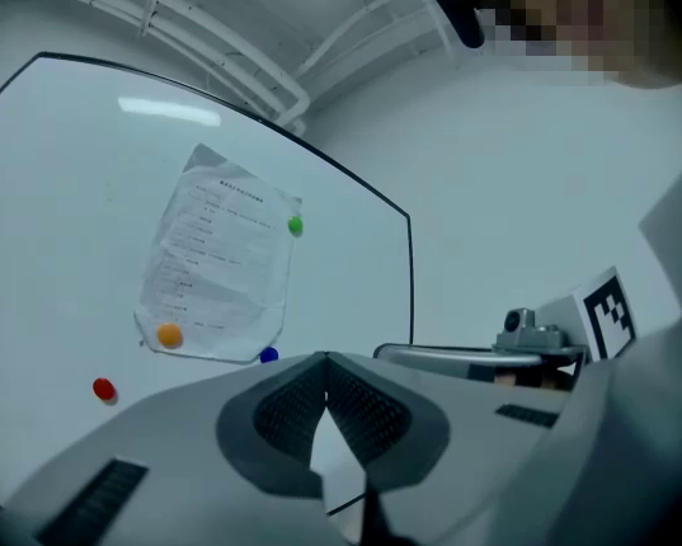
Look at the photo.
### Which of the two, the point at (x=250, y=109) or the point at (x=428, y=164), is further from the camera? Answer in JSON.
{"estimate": "point at (x=250, y=109)"}

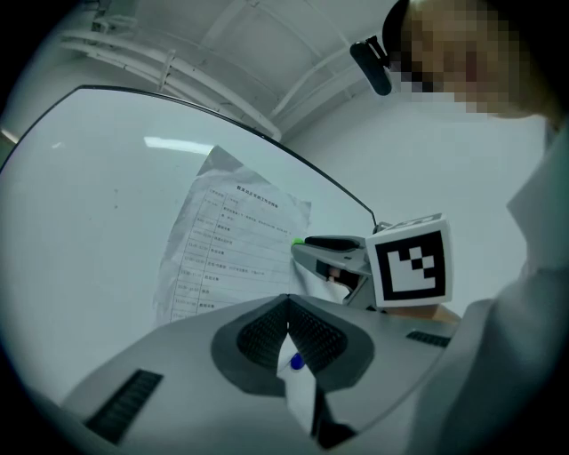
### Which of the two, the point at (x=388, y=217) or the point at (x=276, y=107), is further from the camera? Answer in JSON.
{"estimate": "point at (x=276, y=107)"}

